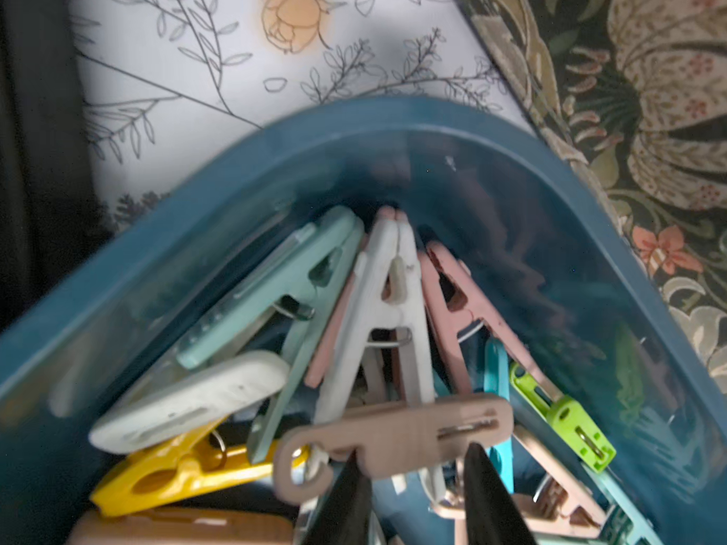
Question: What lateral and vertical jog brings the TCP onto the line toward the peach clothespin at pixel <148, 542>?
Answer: Left by 0.075 m and down by 0.020 m.

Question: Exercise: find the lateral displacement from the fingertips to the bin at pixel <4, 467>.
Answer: Left by 0.078 m.

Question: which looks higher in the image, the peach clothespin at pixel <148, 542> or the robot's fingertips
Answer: The robot's fingertips.

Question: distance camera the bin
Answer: 0.067 m.

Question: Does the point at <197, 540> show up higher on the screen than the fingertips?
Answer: No.

